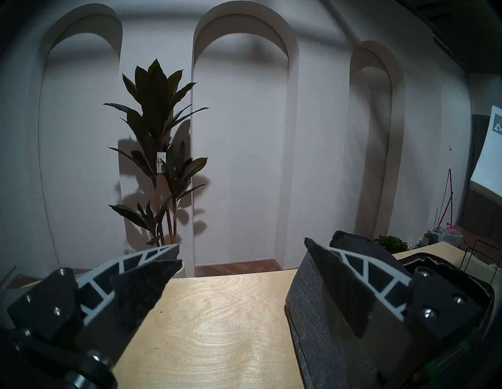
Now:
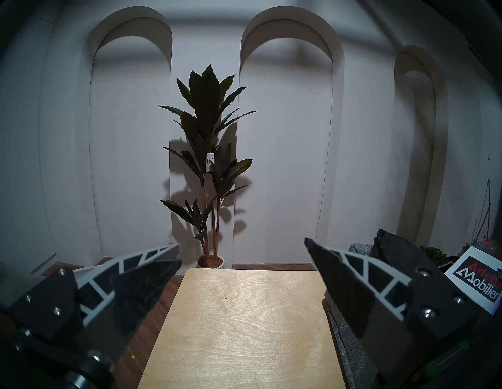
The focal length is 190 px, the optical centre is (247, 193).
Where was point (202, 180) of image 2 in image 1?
[154, 182]
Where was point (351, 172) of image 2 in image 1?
[307, 168]
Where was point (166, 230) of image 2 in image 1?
[120, 236]
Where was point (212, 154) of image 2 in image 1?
[163, 154]
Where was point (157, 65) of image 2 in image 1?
[107, 62]
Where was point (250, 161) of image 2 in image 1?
[205, 159]
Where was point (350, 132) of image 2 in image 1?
[305, 128]
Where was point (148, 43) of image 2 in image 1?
[100, 40]
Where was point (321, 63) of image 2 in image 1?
[277, 59]
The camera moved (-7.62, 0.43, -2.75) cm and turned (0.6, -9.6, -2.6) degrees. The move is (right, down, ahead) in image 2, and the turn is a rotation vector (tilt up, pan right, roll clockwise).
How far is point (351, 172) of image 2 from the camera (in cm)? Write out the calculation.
In image 1: (307, 168)
Lens distortion: small
Corrected for the turn = (307, 168) rotated by (-0.6, 9.6, 2.6) degrees = (345, 172)
Disparity in x = 345 − 351 = -6 px, too small to triangulate
Estimated depth ≈ 149.0 cm
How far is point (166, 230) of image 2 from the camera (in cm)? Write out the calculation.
In image 1: (120, 236)
Lens distortion: too large to triangulate
Estimated depth ≈ 170.0 cm
